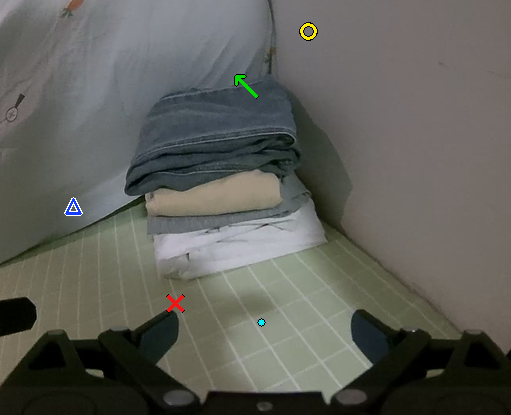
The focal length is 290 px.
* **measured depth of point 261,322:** 366 mm.
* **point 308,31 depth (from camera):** 420 mm.
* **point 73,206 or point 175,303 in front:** Point 175,303.
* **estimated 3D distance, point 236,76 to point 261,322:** 434 mm.
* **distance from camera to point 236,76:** 520 mm.
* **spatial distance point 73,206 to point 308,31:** 548 mm.
